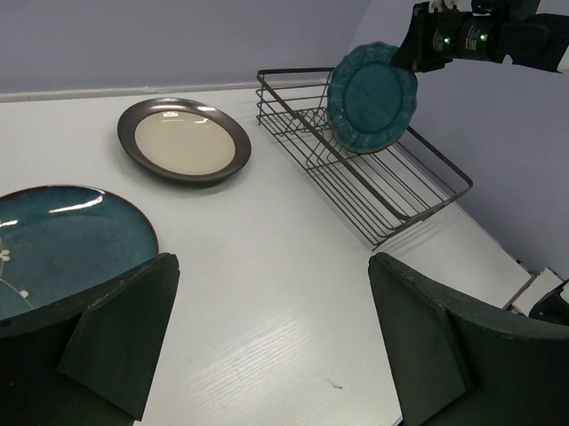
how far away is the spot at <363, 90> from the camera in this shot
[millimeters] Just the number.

698

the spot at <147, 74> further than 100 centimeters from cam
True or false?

False.

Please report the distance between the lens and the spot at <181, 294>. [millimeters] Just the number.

432

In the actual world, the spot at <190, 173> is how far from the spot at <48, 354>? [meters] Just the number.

0.513

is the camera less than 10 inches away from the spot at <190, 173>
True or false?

False.

